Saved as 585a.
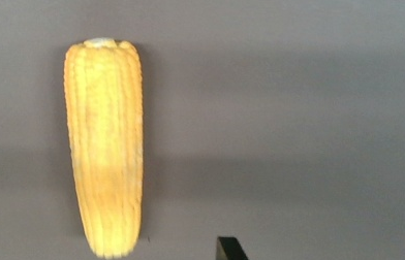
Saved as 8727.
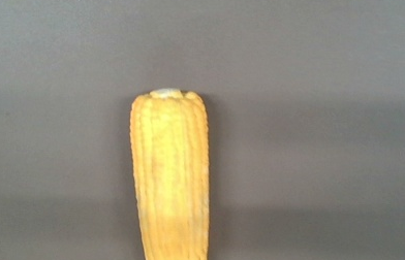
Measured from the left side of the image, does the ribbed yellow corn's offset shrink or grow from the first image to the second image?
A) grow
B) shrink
A
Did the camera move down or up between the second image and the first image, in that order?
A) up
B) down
B
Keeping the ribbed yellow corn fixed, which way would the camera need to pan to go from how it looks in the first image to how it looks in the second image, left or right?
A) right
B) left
B
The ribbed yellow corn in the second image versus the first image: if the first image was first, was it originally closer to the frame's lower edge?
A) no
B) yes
A
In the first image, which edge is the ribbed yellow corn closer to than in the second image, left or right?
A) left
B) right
A
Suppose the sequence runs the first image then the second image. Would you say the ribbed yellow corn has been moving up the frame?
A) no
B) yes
A
